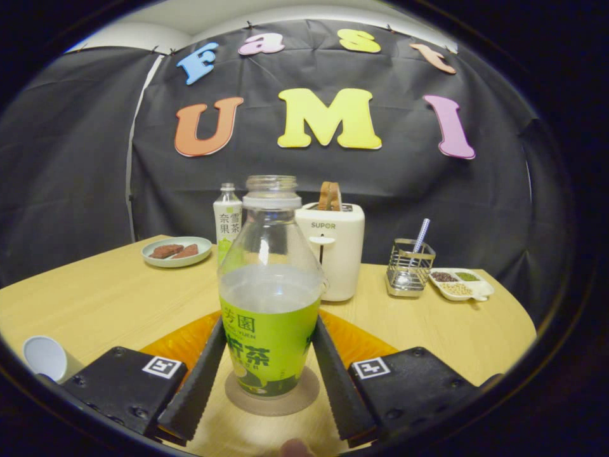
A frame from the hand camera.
1. Length of the straight line joining the orange mat near (361, 343) and the bottle near (269, 298)? (in cm)
Somewhere around 6.4cm.
2. distance from camera to the light wood table near (114, 304)? (in cm)
Looks like 22.0cm.
3. Give me the depth of the white toaster near (336, 254). (in cm)
I'd say 32.1cm.
4. From this vantage point, how far off is the spot at (285, 125)? (in cm)
Approximately 58.9cm.
